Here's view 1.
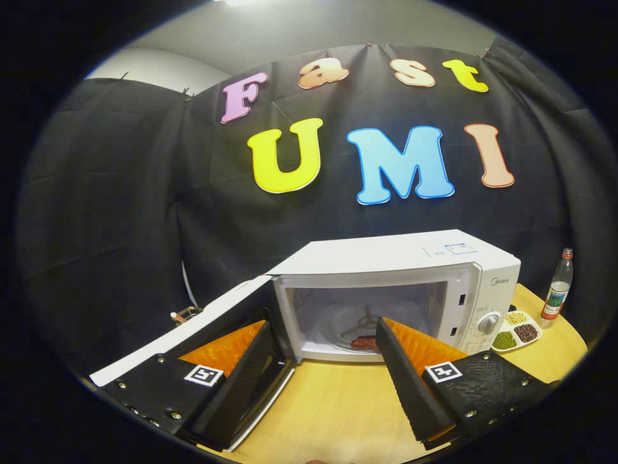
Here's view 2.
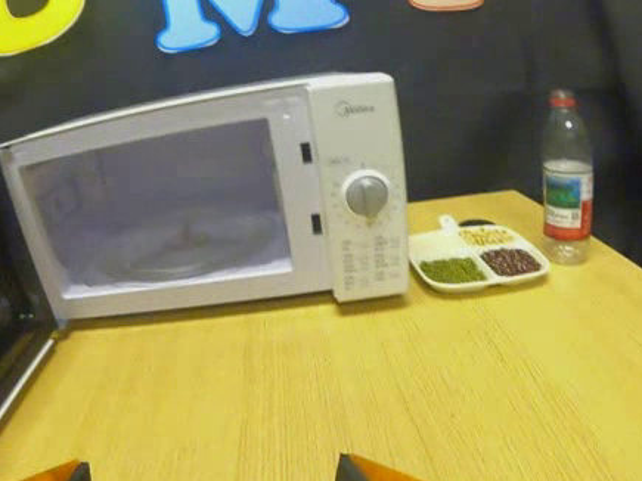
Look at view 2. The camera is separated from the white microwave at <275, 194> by 18 inches.
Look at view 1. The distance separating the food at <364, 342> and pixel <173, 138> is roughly 48 inches.
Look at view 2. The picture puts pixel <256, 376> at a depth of 15 inches.
